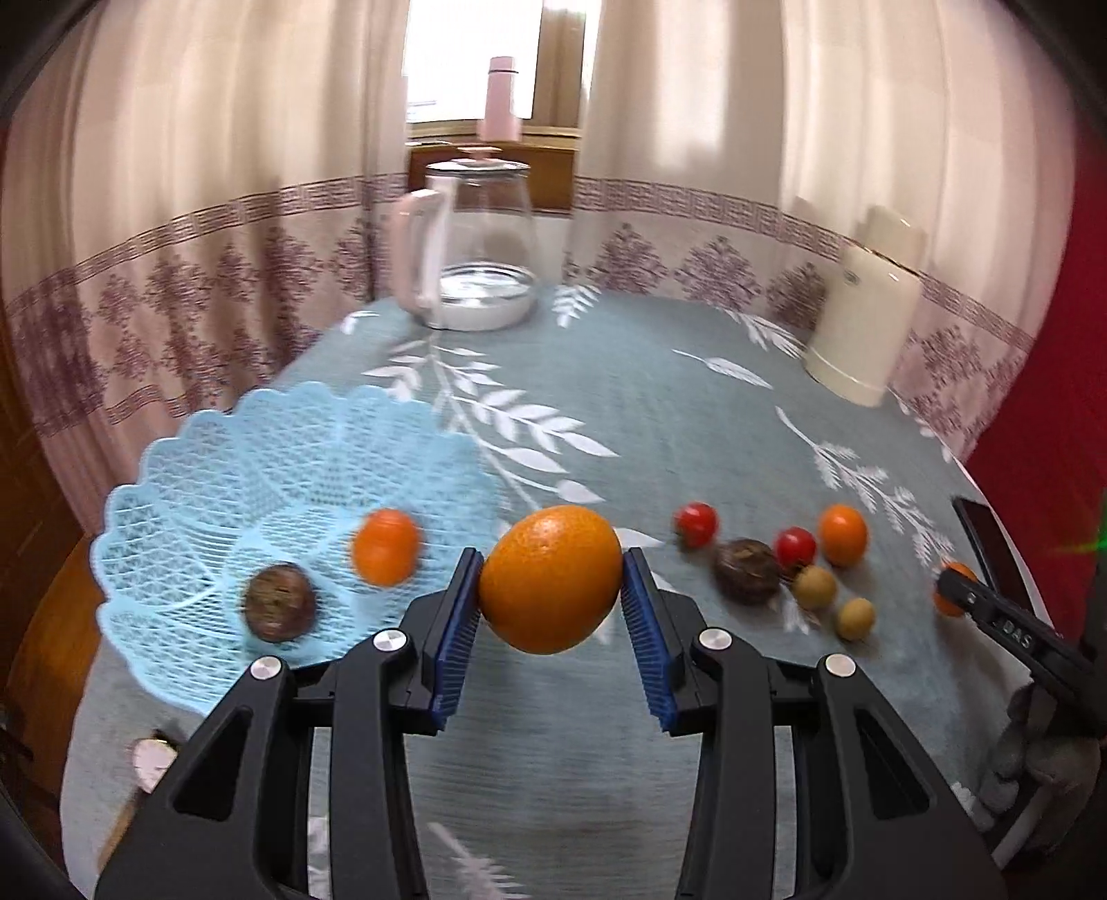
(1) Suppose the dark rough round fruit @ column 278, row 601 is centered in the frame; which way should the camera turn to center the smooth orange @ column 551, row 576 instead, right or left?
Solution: right
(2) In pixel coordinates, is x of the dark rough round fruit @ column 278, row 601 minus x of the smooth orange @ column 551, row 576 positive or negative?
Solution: negative
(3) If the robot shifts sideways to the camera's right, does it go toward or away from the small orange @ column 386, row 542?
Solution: away from
